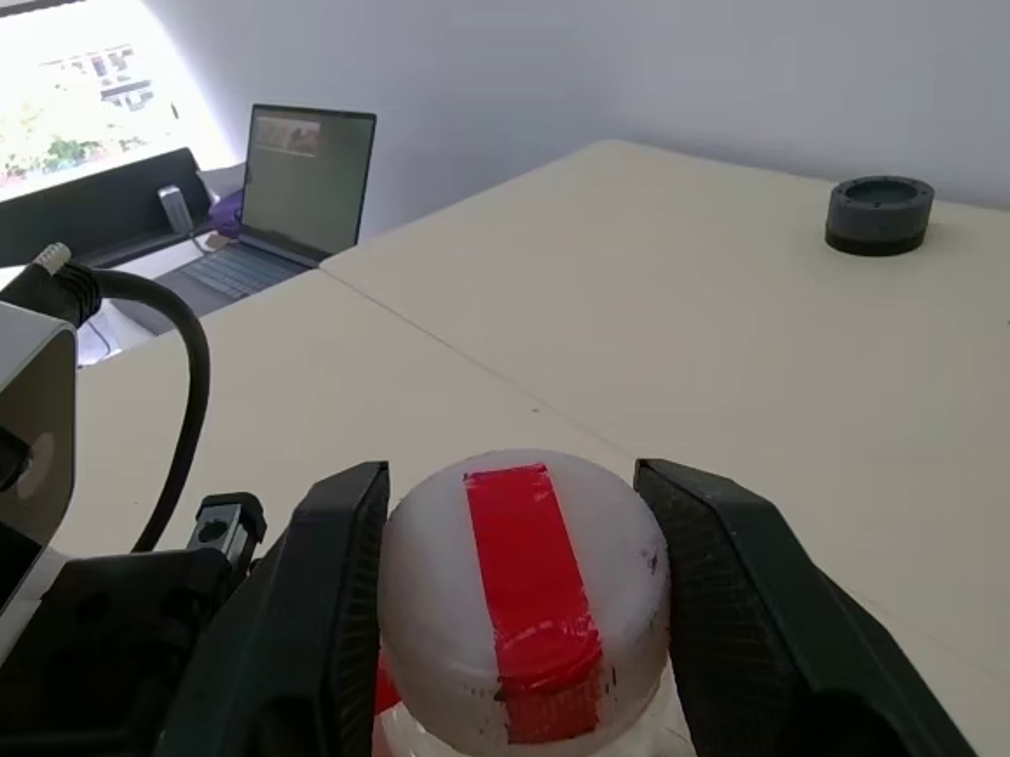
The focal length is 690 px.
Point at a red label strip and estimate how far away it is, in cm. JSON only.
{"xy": [546, 635], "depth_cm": 7.4}
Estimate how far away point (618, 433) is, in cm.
37.9
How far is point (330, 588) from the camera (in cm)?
6.6
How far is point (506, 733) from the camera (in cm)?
7.5
